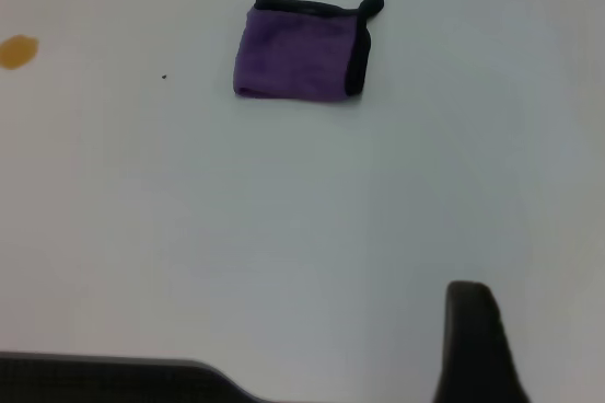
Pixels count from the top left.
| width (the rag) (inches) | 4.5 |
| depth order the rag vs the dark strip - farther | rag |
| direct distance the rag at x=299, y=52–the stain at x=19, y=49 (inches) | 9.9 |
